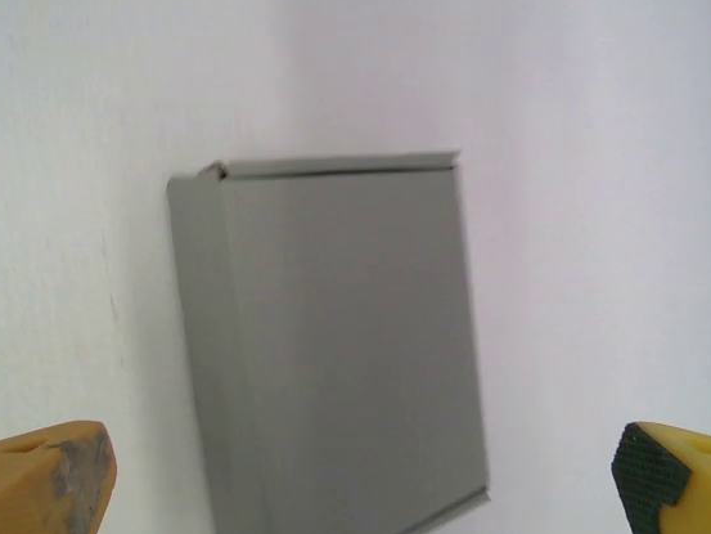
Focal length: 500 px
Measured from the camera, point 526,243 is 29.9 cm away.
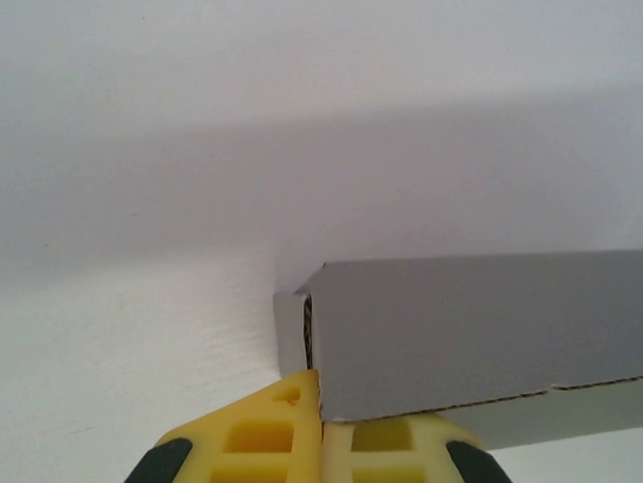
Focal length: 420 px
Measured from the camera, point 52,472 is 17.4 cm away.
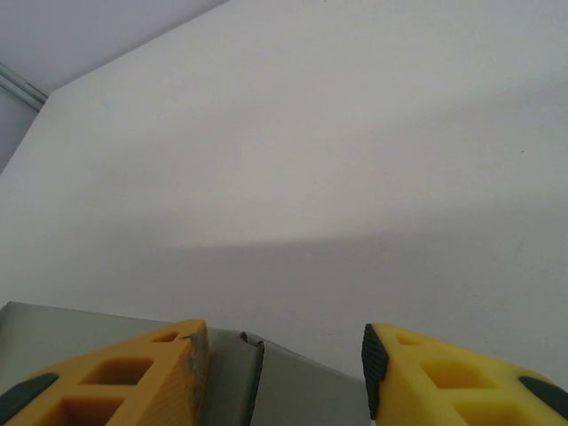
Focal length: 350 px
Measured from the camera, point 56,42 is 58.7 cm away.
